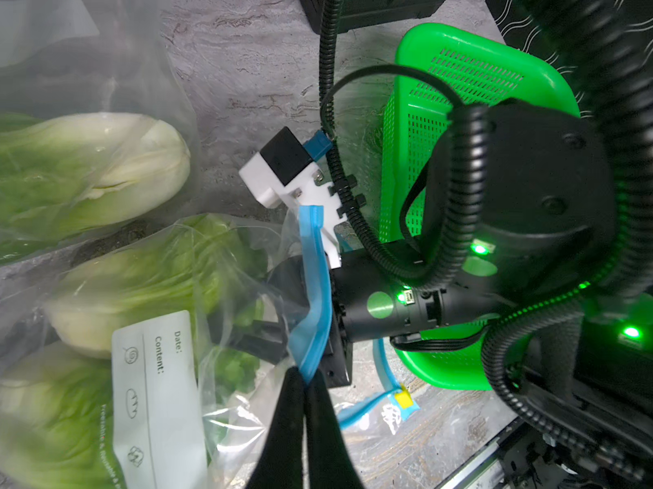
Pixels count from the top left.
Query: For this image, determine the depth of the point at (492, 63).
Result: 35.9 cm
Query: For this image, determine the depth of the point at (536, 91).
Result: 38.7 cm
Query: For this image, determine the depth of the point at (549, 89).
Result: 37.7 cm
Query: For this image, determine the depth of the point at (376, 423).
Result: 33.5 cm
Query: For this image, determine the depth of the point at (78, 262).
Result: 25.6 cm
